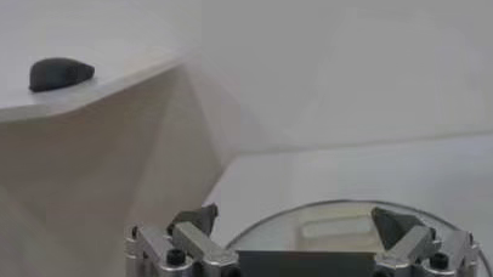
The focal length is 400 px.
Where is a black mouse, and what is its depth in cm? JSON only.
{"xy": [56, 73], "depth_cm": 54.2}
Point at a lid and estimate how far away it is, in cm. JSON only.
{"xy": [329, 226], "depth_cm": 50.1}
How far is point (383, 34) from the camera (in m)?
0.69
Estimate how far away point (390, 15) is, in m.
0.68
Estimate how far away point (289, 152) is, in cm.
77.5
